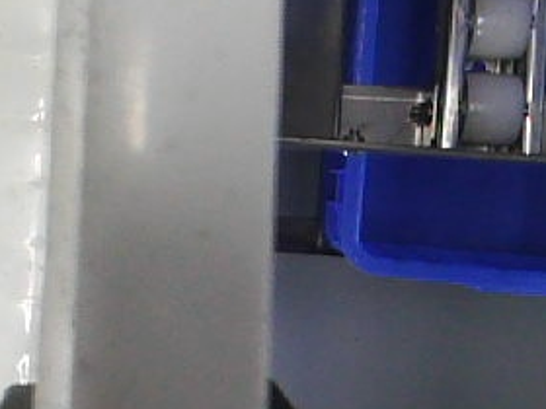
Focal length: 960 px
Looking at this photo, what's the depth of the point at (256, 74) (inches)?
3.1 inches
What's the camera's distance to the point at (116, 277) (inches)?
2.9 inches
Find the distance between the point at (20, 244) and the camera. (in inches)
12.0 inches
